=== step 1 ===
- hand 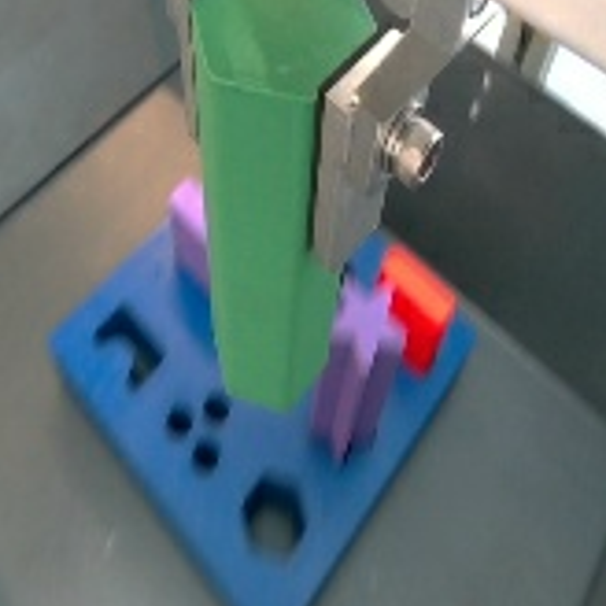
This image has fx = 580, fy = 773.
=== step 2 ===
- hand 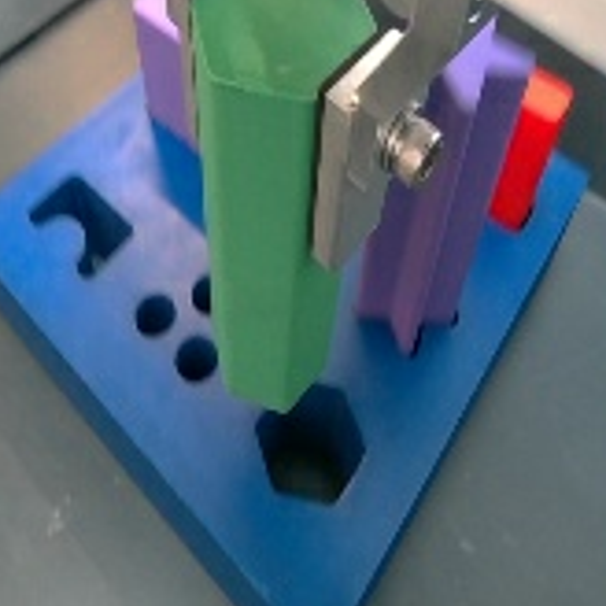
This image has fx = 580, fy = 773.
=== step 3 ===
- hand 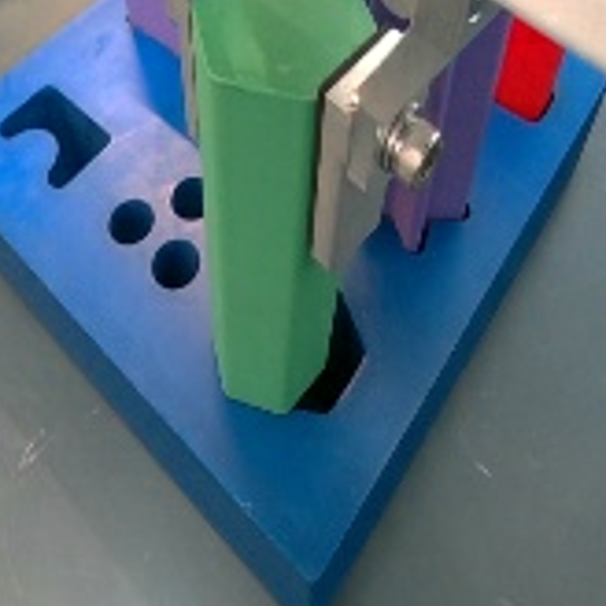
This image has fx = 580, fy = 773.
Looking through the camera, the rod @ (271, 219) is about 13 cm away.
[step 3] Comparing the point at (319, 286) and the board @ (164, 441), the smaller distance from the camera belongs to the point at (319, 286).
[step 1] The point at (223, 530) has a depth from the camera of 37 cm.
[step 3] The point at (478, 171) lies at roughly 24 cm from the camera.
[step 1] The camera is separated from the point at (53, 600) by 39 cm.
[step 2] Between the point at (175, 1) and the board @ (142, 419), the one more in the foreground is the point at (175, 1).
